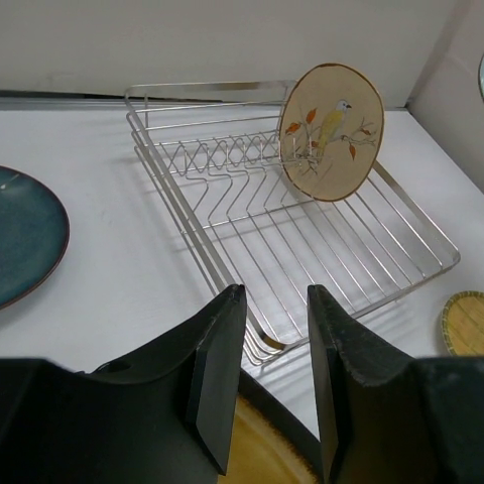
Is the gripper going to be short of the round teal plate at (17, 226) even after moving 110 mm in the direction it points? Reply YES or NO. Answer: YES
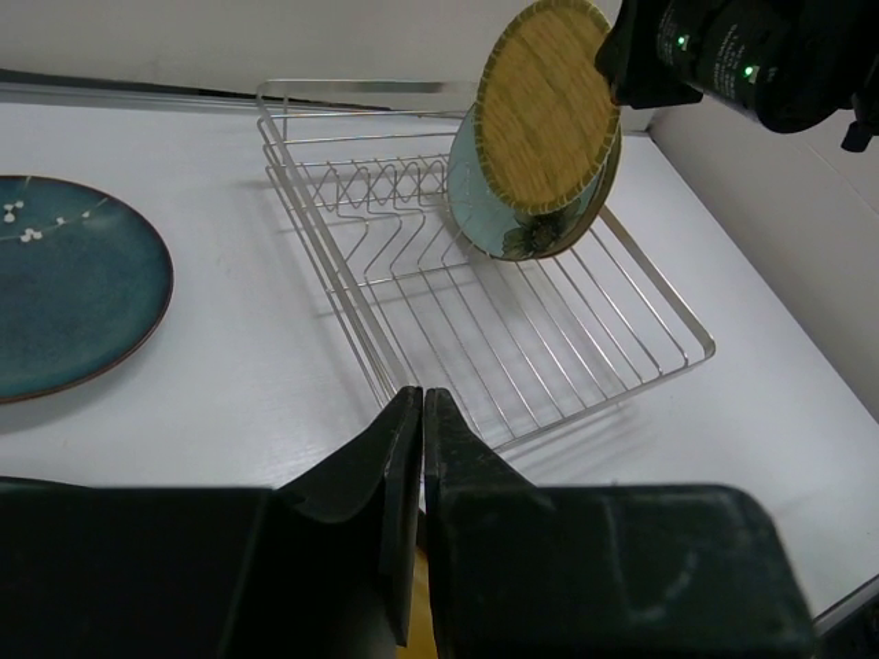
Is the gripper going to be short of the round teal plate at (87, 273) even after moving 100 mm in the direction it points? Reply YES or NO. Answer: YES
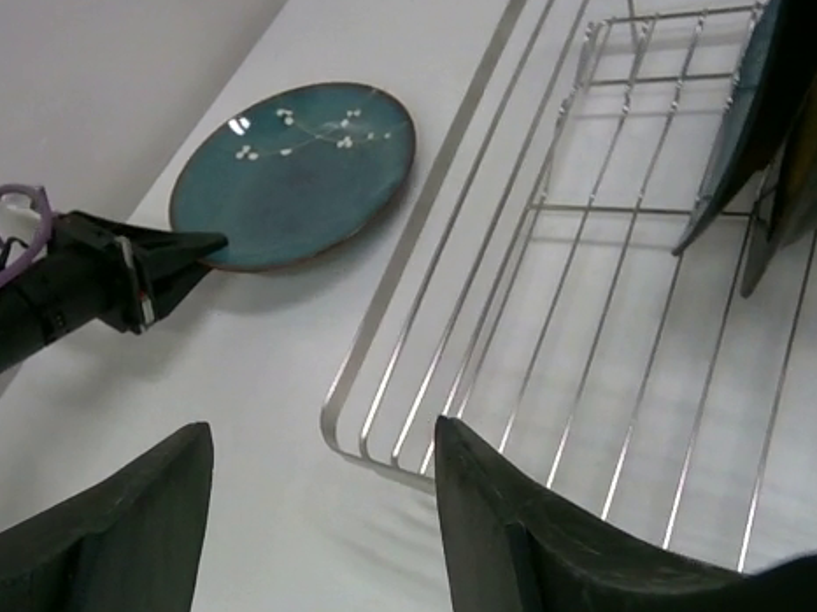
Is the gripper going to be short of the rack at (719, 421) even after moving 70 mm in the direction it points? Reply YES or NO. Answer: YES
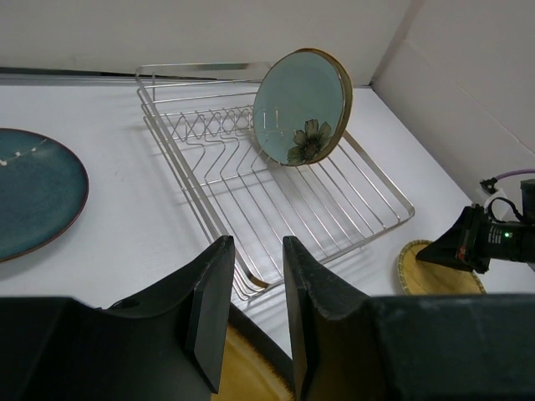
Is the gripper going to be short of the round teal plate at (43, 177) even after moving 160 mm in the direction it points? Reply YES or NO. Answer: YES
